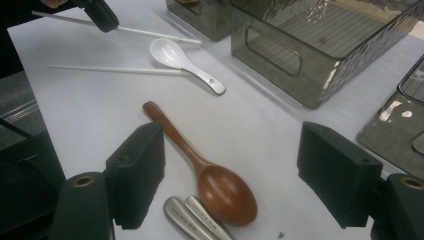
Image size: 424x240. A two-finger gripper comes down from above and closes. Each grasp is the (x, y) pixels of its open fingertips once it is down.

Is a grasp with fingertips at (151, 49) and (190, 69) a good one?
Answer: No

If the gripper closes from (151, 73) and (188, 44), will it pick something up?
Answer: Yes

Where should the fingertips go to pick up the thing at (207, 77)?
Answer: [[145, 72], [195, 49]]

